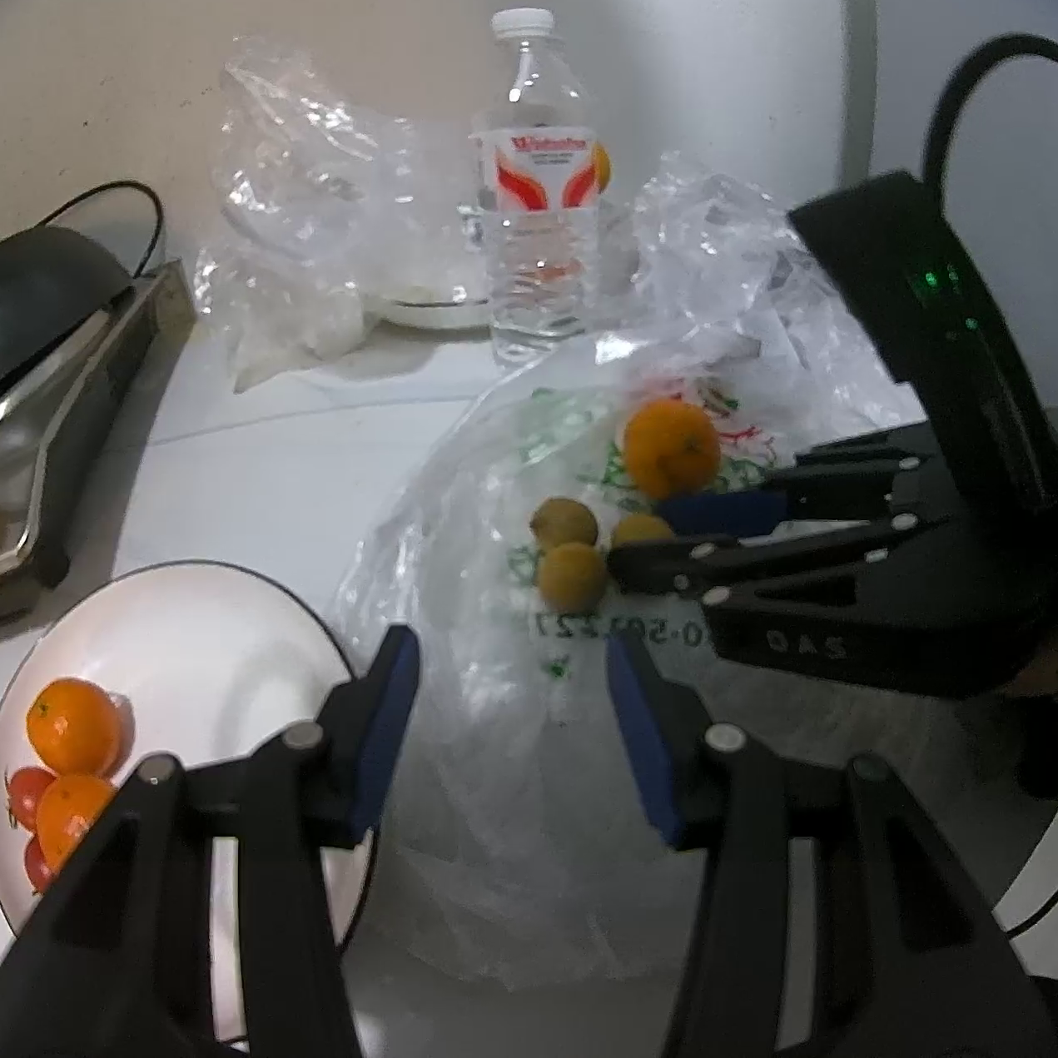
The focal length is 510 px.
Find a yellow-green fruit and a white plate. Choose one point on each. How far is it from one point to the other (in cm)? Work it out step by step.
Yellow-green fruit: pixel (570, 574), depth ≈ 17.4 cm
White plate: pixel (214, 658), depth ≈ 16.4 cm
Gap across the image ≈ 13.6 cm
Depth gap = 17.4 − 16.4 = 1.0 cm
Straight-line distance = √(gap across the image² + depth gap²) = √(13.6² + 1.0²) = 13.6 cm
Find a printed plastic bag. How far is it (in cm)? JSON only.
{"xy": [524, 868], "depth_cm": 12.1}
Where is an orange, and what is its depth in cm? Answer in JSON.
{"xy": [672, 447], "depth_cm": 20.2}
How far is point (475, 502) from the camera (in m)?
0.199
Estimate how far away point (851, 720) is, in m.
0.141
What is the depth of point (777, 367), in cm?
22.3
